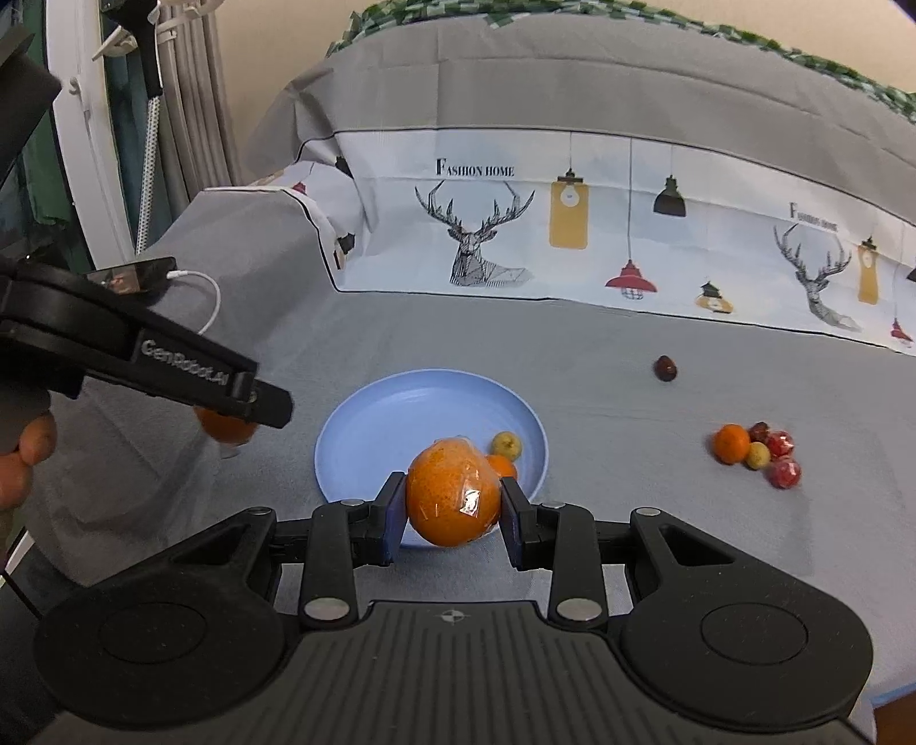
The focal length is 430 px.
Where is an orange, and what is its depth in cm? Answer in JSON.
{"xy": [453, 487], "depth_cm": 12.3}
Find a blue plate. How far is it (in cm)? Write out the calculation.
Position in the image: (373, 435)
Edge pixels: (319, 435), (545, 433)
Span in the image = sqrt((545 - 319)^2 + (435 - 433)^2) = 226 px
True span: about 19.9 cm
Depth = focal length * true span / span in the image = 430 * 19.9 / 226 = 37.9 cm
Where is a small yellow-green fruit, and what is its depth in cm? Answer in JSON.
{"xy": [758, 456], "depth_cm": 32.9}
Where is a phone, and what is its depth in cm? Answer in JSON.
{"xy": [144, 280], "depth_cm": 32.3}
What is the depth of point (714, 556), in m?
0.069
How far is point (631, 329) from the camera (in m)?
0.518
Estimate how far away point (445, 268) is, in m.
0.642
